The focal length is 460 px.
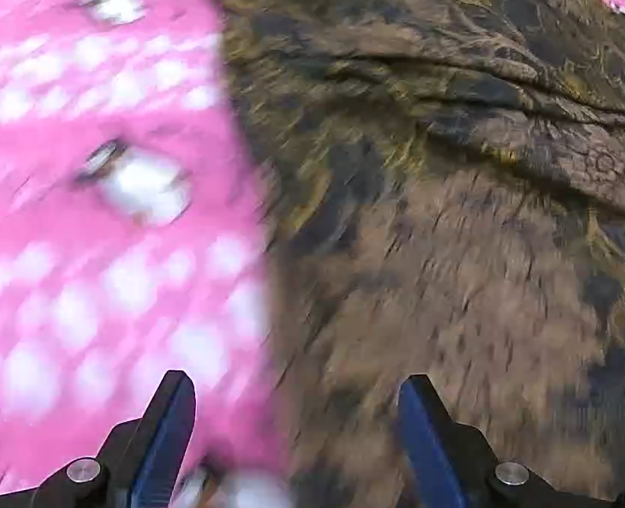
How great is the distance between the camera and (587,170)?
0.248m

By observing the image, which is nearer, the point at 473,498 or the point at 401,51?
the point at 473,498

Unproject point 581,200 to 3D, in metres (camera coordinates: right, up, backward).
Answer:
(0.156, 0.033, -0.234)

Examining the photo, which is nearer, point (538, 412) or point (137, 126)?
point (538, 412)

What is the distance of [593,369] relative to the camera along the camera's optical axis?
176mm

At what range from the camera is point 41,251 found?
0.514 ft

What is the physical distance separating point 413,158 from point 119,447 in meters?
0.186

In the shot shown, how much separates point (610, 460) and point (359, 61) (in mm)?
233

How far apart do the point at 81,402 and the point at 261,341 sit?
67 millimetres

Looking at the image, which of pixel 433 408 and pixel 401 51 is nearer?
pixel 433 408

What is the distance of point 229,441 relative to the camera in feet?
0.460

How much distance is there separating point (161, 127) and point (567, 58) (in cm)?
31.1

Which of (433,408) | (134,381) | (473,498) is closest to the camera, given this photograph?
(473,498)

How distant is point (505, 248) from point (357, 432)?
0.374 ft

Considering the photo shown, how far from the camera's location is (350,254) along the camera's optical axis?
0.187 meters

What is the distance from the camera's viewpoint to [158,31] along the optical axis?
0.776 feet

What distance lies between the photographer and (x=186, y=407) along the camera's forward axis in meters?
0.107

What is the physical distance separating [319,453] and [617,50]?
17.47 inches

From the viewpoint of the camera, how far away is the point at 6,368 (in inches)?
5.08

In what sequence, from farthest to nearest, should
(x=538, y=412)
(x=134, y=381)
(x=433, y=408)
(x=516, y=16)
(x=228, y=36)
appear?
(x=516, y=16) > (x=228, y=36) > (x=538, y=412) > (x=134, y=381) > (x=433, y=408)

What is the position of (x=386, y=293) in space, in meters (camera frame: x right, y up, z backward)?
(0.030, -0.016, -0.182)

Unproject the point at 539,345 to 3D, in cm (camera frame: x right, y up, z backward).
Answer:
(10.0, -3.9, -18.2)

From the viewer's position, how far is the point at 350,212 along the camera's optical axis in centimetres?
19.7
